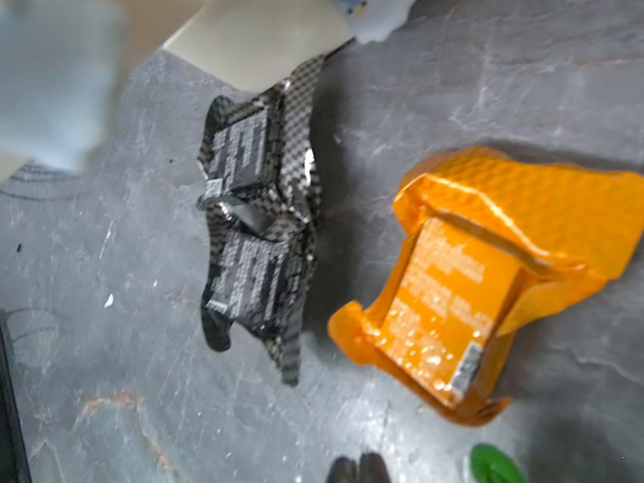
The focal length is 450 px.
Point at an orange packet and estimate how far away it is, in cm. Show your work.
Location: (524, 236)
Edge pixels: (423, 398), (545, 165)
Size in pixels = sqrt((545 - 423)^2 + (398 - 165)^2) = 263 px
Actual size ≈ 6.8 cm
Distance = focal length * actual size / size in pixels = 450 * 6.8 / 263 = 11.6 cm
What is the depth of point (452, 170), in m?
0.134
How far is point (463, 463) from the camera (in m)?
0.130
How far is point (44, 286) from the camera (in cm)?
37.1
